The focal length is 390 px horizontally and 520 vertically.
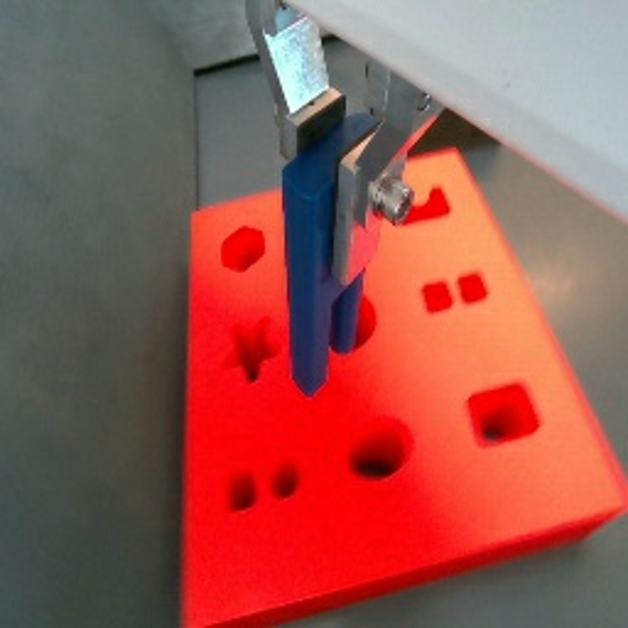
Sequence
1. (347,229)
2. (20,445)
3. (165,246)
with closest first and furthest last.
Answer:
(347,229) → (20,445) → (165,246)

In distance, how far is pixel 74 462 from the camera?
8.23 inches

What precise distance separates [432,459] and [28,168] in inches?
11.95

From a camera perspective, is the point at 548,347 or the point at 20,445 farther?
the point at 548,347

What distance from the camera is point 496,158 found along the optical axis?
39.4 centimetres

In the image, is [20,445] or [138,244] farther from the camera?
[138,244]

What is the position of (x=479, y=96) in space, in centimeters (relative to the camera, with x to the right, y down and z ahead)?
(3.0, -2.9, 6.7)

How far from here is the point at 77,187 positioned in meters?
0.290

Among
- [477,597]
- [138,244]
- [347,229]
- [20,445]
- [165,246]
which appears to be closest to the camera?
[347,229]

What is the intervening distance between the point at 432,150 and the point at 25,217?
35.5 cm

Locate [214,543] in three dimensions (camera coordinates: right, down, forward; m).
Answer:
(-0.049, 0.090, 0.202)

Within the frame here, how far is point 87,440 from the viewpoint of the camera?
0.717ft

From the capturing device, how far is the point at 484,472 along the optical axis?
0.675 ft

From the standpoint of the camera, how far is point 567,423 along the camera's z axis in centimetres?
21.4

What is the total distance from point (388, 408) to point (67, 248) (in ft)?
0.752

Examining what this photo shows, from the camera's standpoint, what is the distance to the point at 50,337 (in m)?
0.228

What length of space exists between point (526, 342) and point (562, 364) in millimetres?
22

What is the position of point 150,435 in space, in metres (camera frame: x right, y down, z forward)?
(-0.102, 0.058, 0.250)

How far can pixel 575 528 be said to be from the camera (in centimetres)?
20.2

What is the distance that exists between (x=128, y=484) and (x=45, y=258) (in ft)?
0.405

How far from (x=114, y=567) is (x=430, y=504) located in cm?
16.9

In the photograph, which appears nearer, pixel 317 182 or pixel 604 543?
pixel 317 182

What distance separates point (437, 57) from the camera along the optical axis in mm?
69
